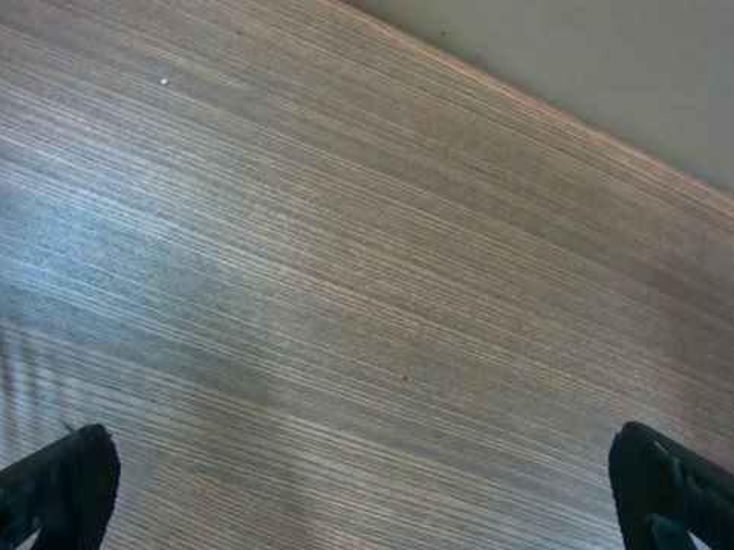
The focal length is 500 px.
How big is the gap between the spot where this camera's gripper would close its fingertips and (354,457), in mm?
145

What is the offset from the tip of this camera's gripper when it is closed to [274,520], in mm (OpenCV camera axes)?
(-39, 73, 120)

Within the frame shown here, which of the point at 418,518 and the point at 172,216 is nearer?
the point at 418,518

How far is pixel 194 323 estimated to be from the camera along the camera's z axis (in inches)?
9.24

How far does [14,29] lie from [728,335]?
446 millimetres

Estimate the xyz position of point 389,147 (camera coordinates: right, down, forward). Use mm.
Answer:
(13, -75, 291)

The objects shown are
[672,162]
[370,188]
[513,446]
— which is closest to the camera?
[513,446]

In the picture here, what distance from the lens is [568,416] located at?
10.27 inches

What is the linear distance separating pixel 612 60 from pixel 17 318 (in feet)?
1.11

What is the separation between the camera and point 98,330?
0.736 feet

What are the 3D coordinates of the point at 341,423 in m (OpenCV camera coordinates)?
(-0.012, 0.070, 0.234)

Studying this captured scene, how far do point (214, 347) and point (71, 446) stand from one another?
15.3 cm

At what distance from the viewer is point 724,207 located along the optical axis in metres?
0.34

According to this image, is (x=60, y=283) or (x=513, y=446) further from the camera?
(x=513, y=446)

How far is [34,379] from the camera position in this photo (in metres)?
0.21

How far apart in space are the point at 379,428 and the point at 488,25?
24.2 centimetres

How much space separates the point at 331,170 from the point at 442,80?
0.10m

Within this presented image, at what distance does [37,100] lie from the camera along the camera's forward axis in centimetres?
25.4

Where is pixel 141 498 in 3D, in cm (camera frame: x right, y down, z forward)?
(-9.5, 9.4, 20.7)

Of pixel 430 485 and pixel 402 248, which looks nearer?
pixel 430 485

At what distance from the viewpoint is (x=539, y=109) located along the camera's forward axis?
0.33 meters

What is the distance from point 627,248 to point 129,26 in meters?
0.32

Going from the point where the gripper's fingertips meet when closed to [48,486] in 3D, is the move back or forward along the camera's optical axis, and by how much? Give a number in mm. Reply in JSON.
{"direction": "back", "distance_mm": 20}

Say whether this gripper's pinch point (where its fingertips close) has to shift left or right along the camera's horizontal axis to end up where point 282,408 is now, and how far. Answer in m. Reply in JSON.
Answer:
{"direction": "left", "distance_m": 0.038}

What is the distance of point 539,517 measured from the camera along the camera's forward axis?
0.788ft

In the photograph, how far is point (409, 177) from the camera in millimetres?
287

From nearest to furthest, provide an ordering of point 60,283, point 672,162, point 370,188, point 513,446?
1. point 60,283
2. point 513,446
3. point 370,188
4. point 672,162
